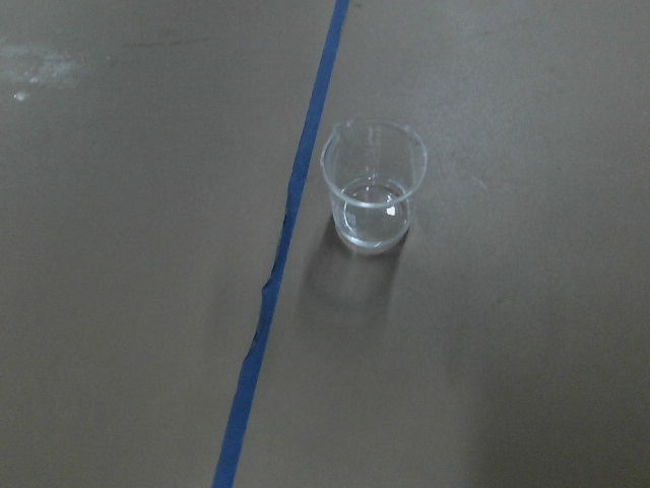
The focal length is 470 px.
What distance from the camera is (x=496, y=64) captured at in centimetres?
30.7

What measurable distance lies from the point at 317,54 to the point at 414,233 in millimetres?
147

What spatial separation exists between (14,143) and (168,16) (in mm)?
142

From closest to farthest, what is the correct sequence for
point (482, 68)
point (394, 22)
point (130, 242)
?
point (130, 242)
point (482, 68)
point (394, 22)

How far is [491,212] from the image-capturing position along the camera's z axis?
0.880 feet

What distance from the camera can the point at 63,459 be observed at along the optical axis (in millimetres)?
237

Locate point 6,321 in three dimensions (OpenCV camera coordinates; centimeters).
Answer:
(-18.3, 4.5, 26.8)

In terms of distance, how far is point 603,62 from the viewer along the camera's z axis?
30.0cm

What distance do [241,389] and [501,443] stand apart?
130 millimetres

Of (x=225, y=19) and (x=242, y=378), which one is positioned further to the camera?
(x=225, y=19)

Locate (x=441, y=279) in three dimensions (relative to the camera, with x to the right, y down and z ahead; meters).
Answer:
(0.063, 0.020, 0.256)

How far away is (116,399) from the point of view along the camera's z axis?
24.7cm

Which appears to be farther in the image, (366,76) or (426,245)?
(366,76)

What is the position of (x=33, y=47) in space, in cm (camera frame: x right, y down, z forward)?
(-22.0, -14.6, 35.1)

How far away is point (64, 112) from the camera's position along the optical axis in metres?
0.32

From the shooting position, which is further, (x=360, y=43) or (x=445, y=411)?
(x=360, y=43)

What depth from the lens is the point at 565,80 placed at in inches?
11.72

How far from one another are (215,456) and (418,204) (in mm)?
173

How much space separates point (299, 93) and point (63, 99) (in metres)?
0.17

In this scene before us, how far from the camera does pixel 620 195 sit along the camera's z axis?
0.27m

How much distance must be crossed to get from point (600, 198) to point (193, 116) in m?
0.26

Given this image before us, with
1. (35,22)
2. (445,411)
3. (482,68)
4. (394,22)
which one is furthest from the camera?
(35,22)

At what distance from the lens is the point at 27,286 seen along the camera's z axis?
276 millimetres
